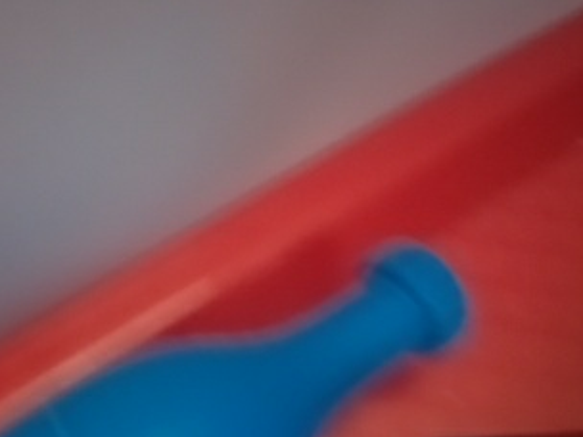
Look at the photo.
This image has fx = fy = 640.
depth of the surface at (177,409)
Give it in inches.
Roughly 2.9 in from the viewpoint.
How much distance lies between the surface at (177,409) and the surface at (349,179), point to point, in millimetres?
The distance is about 54 mm.
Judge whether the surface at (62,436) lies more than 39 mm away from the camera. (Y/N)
Y.
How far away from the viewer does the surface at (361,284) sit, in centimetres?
Maybe 9.3 cm.
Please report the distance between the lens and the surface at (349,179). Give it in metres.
I'd say 0.113 m.
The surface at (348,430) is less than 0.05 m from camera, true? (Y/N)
N.
